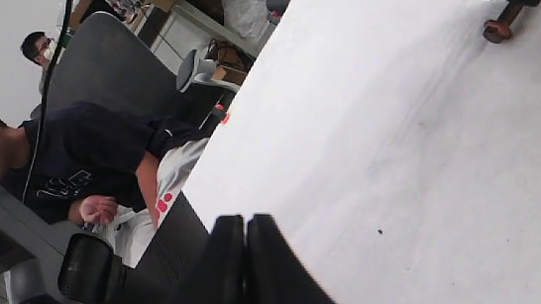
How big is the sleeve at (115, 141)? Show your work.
Actual size ≈ 22.8 cm
Edges: (65, 126), (145, 151)
Size in pixels = √((145 − 65)² + (151 − 126)²) = 84 px
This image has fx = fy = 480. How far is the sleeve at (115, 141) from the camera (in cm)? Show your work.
Distance = focal length × actual size / size in pixels = 480 × 22.8 / 84 = 130.3 cm
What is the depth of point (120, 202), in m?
1.43
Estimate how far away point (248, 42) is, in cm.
244.5
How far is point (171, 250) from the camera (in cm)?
63.8
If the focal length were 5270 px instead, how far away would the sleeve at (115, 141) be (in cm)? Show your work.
Distance = focal length × actual size / size in pixels = 5270 × 22.8 / 84 = 1430.4 cm
